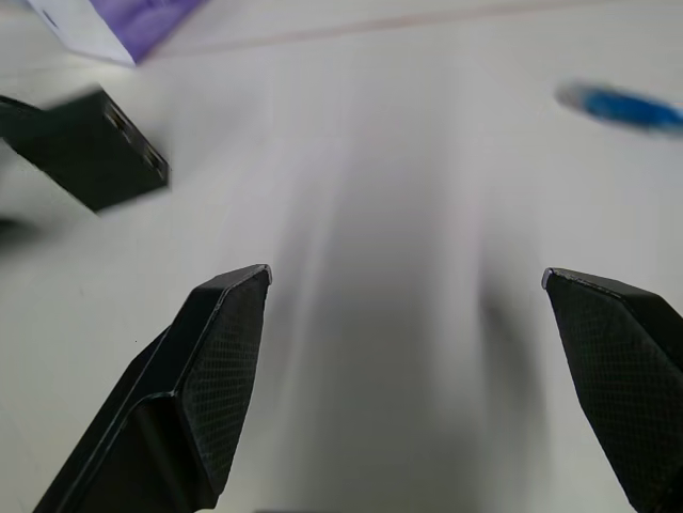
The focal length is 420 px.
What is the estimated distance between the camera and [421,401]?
0.429 ft

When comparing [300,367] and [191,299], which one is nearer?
[191,299]

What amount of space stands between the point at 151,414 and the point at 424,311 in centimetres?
10.5

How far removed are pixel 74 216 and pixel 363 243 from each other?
14.3cm

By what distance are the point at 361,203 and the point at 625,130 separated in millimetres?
113

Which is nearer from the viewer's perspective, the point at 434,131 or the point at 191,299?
the point at 191,299

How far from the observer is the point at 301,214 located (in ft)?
0.59

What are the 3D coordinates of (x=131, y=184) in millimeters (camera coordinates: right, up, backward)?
(-96, 34, -198)

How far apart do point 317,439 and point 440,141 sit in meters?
0.13

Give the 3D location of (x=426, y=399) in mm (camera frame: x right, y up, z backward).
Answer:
(28, -44, -131)

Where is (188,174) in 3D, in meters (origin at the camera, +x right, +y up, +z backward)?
(-0.071, 0.039, -0.204)

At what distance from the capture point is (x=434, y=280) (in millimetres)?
152

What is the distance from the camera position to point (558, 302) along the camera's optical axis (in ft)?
0.32

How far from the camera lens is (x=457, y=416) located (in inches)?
4.96

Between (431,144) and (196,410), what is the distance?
6.16 inches

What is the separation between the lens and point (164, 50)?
0.914ft

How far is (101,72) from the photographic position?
28.0 cm

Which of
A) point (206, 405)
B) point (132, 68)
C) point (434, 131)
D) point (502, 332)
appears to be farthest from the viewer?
point (132, 68)

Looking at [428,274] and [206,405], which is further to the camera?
[428,274]

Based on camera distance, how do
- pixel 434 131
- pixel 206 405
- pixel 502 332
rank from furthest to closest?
pixel 434 131 → pixel 502 332 → pixel 206 405

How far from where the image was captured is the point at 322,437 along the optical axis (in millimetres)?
128

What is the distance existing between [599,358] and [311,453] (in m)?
0.08

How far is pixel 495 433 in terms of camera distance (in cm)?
12.1
